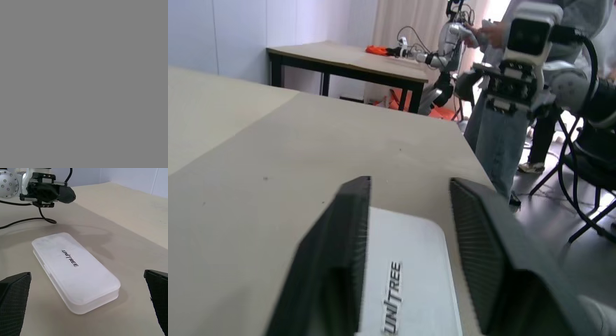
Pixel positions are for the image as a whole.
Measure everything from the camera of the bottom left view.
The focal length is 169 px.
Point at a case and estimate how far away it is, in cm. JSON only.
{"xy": [75, 270], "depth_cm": 29.1}
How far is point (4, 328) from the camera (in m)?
0.07
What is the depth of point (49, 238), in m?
0.38
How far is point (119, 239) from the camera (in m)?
0.42
